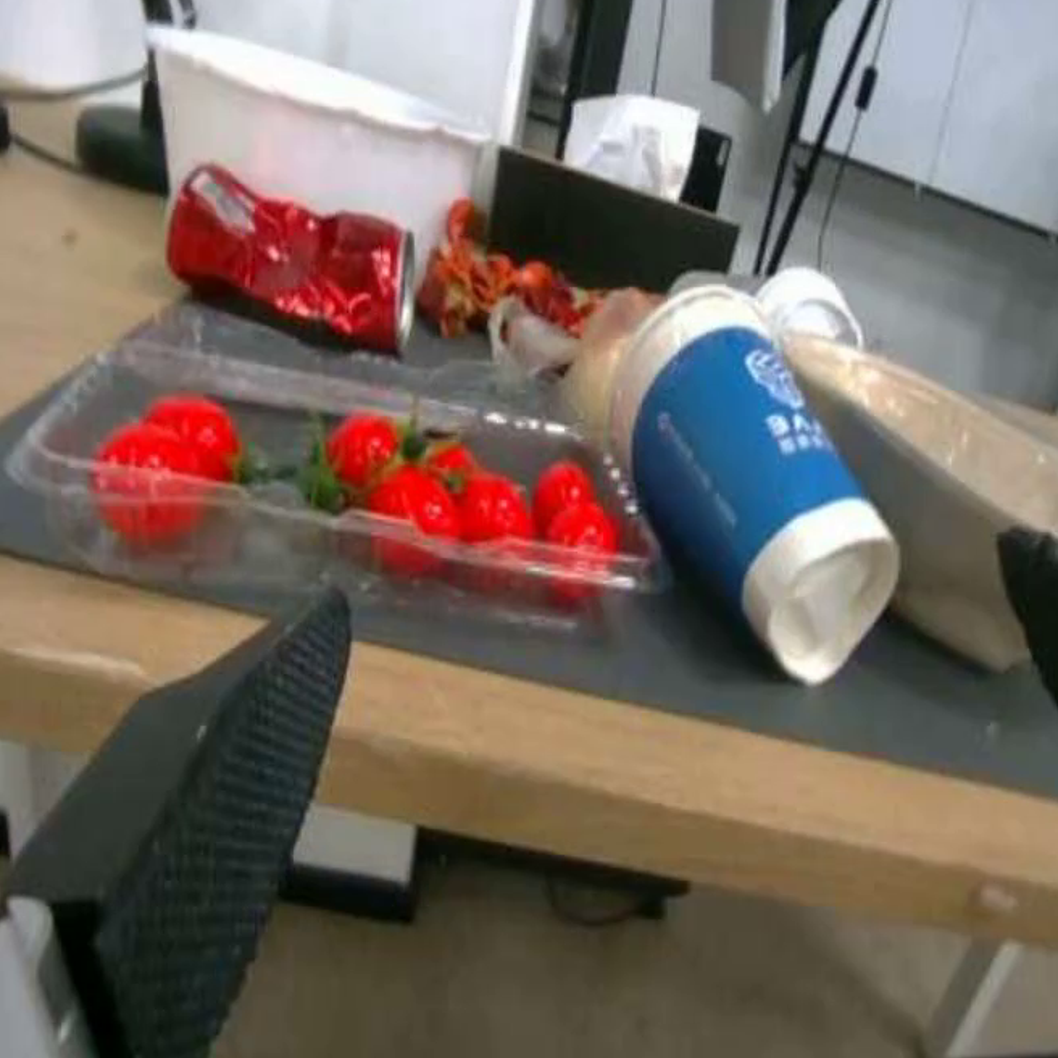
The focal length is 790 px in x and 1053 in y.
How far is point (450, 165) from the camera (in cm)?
49.0
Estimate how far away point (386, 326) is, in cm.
41.3
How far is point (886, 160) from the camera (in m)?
2.545
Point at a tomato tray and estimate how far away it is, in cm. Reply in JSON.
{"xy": [257, 536], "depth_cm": 23.0}
